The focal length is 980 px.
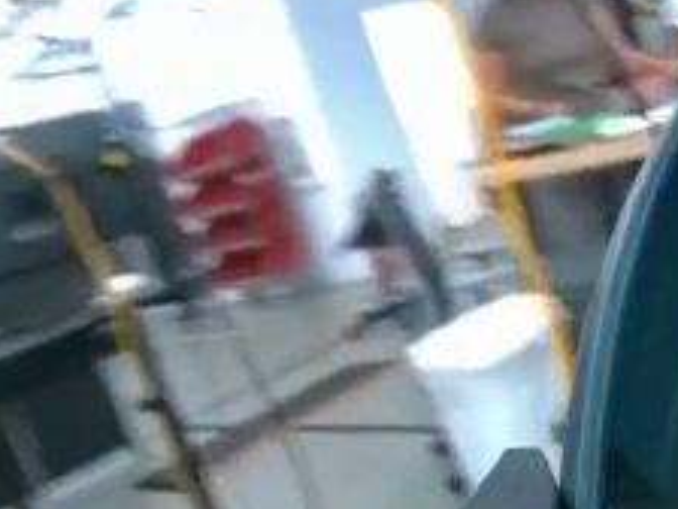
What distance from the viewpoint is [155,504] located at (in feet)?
11.781

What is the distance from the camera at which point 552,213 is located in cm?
290.4

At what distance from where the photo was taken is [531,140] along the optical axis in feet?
9.334

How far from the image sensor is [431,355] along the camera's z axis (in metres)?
2.762

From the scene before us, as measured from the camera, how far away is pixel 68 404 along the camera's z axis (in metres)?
3.260

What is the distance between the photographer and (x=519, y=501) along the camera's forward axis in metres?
0.086

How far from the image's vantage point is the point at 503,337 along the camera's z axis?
2.741 metres

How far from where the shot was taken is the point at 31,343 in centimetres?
300.2

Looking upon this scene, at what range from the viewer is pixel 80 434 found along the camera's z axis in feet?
10.714
